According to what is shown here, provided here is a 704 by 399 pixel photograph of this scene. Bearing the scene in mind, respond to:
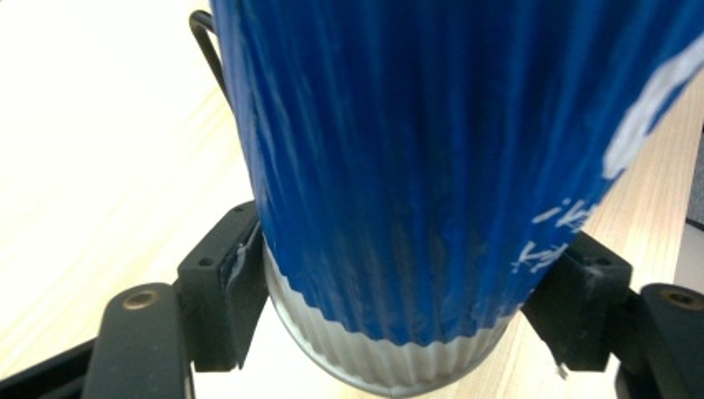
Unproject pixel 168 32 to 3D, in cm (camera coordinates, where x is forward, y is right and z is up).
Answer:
(32.2, -16.6, 15.1)

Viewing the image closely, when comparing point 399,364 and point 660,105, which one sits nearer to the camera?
point 660,105

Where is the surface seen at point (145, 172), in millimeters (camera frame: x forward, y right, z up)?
(267, -155, 21)

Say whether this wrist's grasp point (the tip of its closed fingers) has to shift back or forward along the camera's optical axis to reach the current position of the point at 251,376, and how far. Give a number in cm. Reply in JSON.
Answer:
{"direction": "forward", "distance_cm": 10.3}

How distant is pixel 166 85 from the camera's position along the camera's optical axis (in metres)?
0.298

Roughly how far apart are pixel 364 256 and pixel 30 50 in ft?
1.309

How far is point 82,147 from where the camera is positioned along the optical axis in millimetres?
274

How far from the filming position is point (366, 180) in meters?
0.048

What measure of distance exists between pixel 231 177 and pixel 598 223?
27.1 centimetres

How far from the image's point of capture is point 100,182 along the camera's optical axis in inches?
10.36

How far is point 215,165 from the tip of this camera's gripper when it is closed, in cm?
19.6

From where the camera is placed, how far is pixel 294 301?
0.246 feet

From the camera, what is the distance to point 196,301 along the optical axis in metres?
0.066

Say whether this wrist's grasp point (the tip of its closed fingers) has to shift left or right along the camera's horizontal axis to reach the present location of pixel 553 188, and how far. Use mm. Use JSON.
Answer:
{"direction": "right", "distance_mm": 18}

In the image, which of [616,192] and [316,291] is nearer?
[316,291]

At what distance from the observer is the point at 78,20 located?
323 millimetres

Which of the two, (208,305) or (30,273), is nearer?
(208,305)

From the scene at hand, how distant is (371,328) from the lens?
0.069 m

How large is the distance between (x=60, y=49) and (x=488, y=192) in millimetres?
399

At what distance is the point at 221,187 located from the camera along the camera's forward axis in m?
0.264

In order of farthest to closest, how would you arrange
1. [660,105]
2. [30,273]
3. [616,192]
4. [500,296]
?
[616,192], [30,273], [500,296], [660,105]

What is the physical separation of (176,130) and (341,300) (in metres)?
0.265

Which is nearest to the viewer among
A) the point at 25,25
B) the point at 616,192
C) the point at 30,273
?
the point at 30,273

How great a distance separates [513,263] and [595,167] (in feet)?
0.063

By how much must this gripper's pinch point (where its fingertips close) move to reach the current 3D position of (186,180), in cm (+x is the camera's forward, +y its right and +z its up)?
(15.2, -13.2, 2.2)

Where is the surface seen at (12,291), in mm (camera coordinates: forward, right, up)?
(232, -220, -59)

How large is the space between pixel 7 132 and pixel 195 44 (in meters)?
0.159
